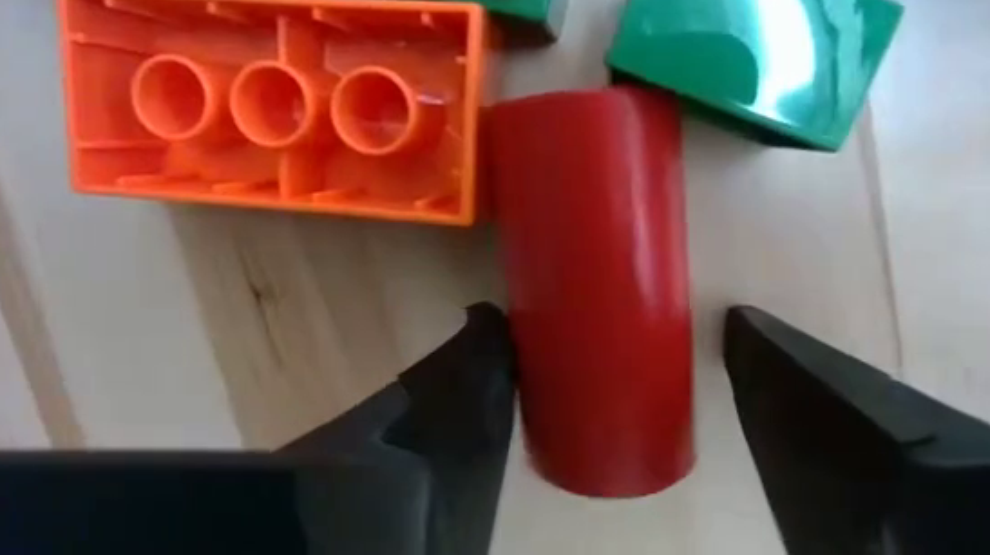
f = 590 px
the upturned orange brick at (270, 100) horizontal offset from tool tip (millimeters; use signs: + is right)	-56
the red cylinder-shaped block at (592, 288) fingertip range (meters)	0.030
